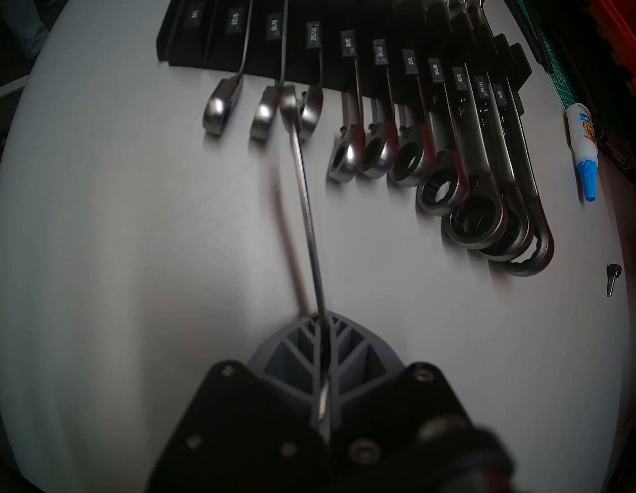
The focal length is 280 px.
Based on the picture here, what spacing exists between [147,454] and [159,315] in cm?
5.7

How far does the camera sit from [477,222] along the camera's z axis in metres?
0.136

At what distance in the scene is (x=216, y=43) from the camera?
11.4cm

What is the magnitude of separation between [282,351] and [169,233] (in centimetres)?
6.7

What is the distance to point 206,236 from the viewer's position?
11.5cm

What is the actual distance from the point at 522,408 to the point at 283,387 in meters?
0.175

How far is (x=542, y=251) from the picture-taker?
13.3 centimetres

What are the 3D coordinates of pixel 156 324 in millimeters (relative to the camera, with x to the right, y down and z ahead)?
(-64, 31, 103)

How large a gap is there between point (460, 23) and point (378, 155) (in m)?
0.109

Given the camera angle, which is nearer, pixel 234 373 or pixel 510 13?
pixel 234 373

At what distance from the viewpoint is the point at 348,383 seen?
0.080 meters

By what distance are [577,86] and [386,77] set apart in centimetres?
32.2

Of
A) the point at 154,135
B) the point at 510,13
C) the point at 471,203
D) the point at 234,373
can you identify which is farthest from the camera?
the point at 510,13

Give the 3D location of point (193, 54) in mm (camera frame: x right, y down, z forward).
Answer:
(-60, -91, 117)

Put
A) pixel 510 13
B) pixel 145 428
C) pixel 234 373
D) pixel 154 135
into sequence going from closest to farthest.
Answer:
pixel 234 373 → pixel 145 428 → pixel 154 135 → pixel 510 13

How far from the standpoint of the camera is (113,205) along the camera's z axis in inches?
4.14

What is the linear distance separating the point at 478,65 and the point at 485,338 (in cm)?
16.8

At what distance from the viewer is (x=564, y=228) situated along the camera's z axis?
194 mm

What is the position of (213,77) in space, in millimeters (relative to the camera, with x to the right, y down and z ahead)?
(-53, -84, 127)

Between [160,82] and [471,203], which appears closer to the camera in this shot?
[160,82]

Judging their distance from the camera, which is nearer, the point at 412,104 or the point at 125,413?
the point at 125,413

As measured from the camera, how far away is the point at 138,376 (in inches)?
3.85

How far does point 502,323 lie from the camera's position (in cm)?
15.5
